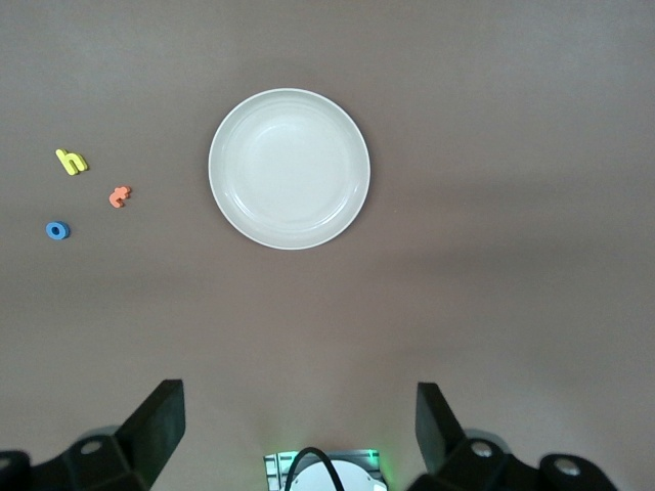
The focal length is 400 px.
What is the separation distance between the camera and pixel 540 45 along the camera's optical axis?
46.4cm

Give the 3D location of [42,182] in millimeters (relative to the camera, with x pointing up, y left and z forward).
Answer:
(84, 375, 511)

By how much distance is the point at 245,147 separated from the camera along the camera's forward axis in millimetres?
493

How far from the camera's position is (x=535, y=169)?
0.514m

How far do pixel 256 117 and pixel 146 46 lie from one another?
0.486 feet

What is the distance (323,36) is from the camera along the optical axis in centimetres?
45.8

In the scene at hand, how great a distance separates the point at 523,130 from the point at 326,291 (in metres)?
0.333

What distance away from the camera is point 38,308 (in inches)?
22.50

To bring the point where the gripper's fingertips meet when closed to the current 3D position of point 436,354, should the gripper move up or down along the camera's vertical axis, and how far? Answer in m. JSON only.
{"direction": "down", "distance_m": 0.105}

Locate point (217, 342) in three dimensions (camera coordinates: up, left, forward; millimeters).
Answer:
(-143, 169, 595)

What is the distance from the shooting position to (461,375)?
0.621m

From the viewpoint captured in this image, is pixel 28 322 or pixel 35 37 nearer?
pixel 35 37

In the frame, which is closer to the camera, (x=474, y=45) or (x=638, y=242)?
(x=474, y=45)

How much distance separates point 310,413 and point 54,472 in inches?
23.05

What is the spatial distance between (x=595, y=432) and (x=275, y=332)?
56.6 centimetres

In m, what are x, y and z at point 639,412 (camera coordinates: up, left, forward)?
(-0.275, -0.512, 0.651)

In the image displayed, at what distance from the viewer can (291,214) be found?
0.524 meters

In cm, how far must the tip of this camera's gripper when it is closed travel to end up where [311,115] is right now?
38.5

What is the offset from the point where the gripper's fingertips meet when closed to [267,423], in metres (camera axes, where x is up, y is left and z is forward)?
(-0.232, 0.092, 0.485)

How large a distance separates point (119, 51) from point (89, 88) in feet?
0.193

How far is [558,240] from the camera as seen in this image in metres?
0.547

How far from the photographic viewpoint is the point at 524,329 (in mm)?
595

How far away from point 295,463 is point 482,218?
1.660 feet

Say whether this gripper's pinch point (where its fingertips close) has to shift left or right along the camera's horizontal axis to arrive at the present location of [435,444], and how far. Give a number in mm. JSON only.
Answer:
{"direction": "right", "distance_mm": 43}
